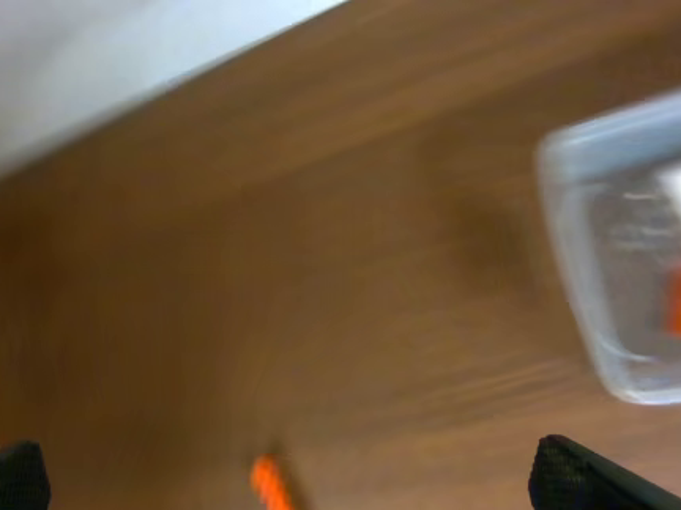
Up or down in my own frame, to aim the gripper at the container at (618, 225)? down
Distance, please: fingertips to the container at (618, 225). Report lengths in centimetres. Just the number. 41.5
